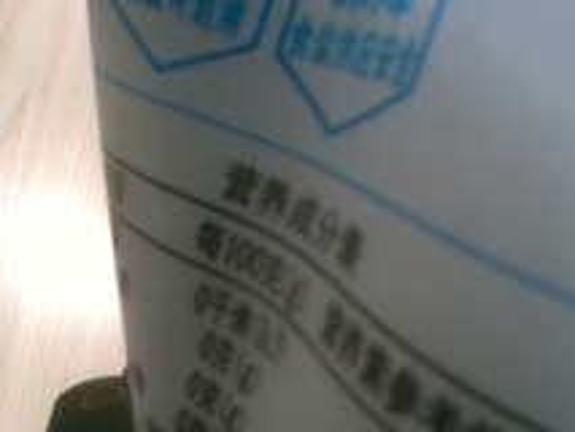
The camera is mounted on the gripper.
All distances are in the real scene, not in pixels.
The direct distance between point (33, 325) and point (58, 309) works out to 0.8 inches.
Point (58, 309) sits 10.7 inches from the camera.
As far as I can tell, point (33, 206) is 9.5 inches from the camera.
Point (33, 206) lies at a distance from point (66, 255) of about 1.6 inches.
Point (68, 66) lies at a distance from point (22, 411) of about 6.0 inches.
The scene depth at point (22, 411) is 10.0 inches.
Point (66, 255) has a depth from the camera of 10.8 inches.
